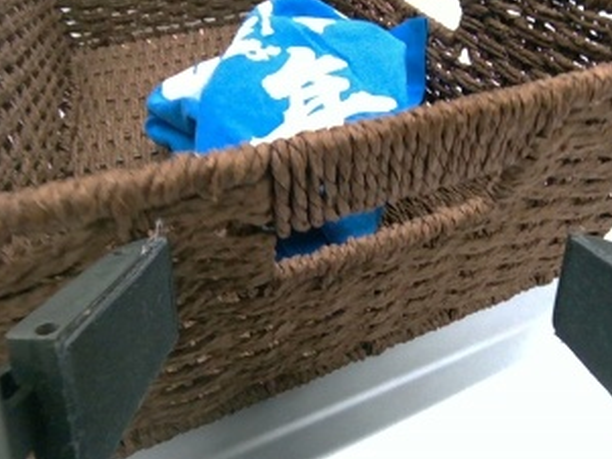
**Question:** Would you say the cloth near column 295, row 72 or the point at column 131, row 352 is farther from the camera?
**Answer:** cloth near column 295, row 72

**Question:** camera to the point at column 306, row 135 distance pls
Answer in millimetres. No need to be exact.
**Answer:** 103

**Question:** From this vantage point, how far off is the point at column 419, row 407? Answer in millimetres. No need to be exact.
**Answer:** 175

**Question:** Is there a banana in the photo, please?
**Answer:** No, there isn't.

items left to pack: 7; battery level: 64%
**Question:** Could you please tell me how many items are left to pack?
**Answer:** There are 7 items left to pack.

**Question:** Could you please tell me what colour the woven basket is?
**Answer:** The woven basket is brown.

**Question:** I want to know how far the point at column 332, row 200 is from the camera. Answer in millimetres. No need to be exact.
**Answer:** 112

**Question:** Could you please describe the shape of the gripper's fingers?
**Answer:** The gripper's fingers are blocky and roughly rectangular.

